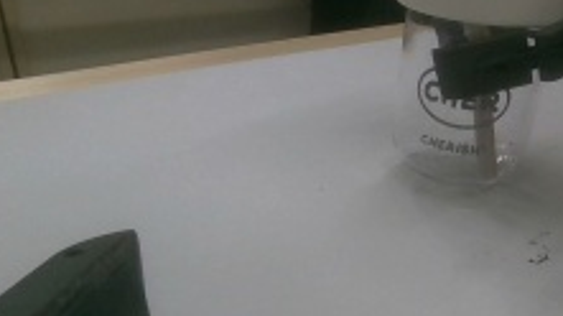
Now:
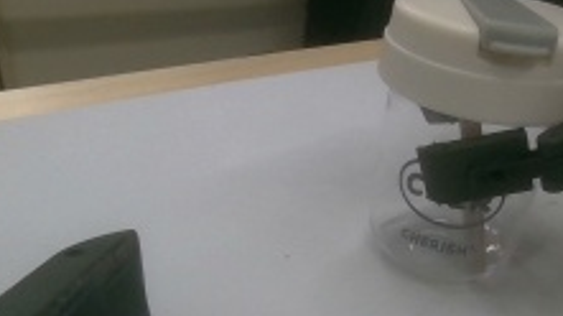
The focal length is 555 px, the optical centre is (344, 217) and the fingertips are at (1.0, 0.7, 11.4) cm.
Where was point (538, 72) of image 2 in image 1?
out of view
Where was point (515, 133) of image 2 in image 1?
[516, 31]
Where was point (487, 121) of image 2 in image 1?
[491, 23]
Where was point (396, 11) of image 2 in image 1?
out of view
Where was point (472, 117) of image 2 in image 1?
[478, 21]
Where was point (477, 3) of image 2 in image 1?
out of view
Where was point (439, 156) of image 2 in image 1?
[451, 54]
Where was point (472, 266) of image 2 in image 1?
[484, 166]
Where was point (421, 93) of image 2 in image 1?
[434, 5]
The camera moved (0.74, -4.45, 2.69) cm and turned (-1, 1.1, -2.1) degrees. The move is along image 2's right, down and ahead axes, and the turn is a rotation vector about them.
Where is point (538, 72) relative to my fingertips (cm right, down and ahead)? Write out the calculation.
Match in image 1: out of view, so can't triangulate
Depth by eye ≈ 18.4 cm
Right of the camera = (x - centre x) * depth / focal length = (538 - 344) * 18.4 / 555 = 6.4 cm
Down from the camera = (y - centre y) * depth / focal length = (72 - 217) * 18.4 / 555 = -4.8 cm
From the fingertips = (right, down, depth) - fingertips = (6.4, -4.8, 18.4) - (1.0, 0.7, 11.4) = (5.4, -5.5, 7.0) cm
Would the fingertips close on that exact spot? no
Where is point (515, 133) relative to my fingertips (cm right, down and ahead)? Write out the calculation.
Match in image 1: (516, 31)
Lens distortion: small
Without the rotation = (516, 31) rotated by (1, -1.1, 2.1) degrees = (512, 28)
Disparity in y = 28 - 133 = -105 px
Pixels from centre = 28 - 217 = -189 px
Depth = (focal length * move down - pixels from centre * move ahead) / disparity = (555 * (-4.45) - (-189) * 2.69) / (-105) = (-2469.75 - (-508.41)) / (-105) = -1961.34 / (-105) = 18.7 cm
Right of the camera = (x - centre x) * depth / focal length = (515 - 344) * 18.7 / 555 = 5.8 cm
Down from the camera = (y - centre y) * depth / focal length = (133 - 217) * 18.7 / 555 = -2.8 cm
From the fingertips = (right, down, depth) - fingertips = (5.8, -2.8, 18.7) - (1.0, 0.7, 11.4) = (4.8, -3.5, 7.3) cm
Would the fingertips close on that exact spot? no
